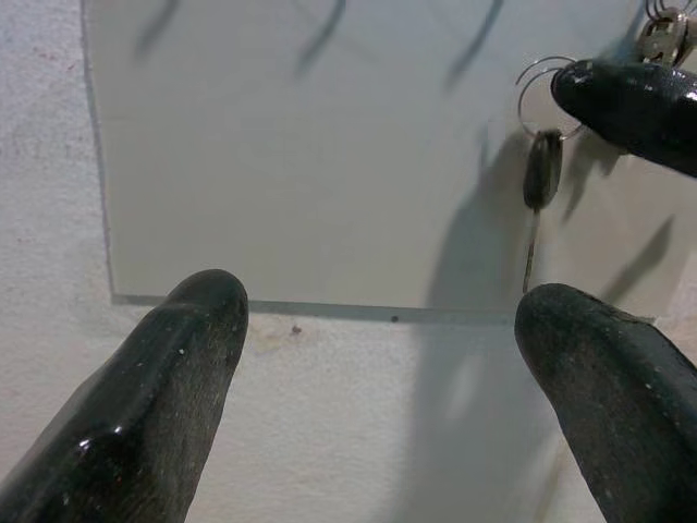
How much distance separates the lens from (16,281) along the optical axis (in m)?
0.216

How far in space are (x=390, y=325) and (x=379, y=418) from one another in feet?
0.215

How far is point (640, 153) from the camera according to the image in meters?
0.160

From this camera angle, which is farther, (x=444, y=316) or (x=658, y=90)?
(x=444, y=316)

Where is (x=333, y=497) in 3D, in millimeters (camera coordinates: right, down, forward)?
(-13, 154, 290)

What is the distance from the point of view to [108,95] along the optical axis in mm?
187

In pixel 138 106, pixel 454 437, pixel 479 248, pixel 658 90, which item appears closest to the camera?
pixel 658 90

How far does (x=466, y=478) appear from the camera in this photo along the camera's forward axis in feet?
0.956

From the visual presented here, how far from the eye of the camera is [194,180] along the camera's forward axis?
202 mm

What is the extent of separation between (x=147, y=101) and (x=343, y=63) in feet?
0.281

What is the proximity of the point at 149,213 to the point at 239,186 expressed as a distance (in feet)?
0.146

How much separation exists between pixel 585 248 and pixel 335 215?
0.427ft

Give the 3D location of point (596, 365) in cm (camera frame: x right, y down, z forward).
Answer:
(4.1, 1.7, 7.4)

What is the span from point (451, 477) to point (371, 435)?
0.218 ft

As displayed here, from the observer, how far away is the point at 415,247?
0.729 ft

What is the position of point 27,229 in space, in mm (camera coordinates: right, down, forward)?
(-153, -16, 207)

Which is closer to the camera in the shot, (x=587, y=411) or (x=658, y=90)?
(x=587, y=411)

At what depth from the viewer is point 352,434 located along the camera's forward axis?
0.269 metres

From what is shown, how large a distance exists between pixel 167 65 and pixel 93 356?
0.155m

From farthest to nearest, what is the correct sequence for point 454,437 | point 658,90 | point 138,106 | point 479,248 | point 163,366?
point 454,437 → point 479,248 → point 138,106 → point 658,90 → point 163,366

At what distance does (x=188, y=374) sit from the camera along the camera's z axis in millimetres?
69

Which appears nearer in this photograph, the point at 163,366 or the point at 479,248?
the point at 163,366

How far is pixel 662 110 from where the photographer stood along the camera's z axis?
147 millimetres
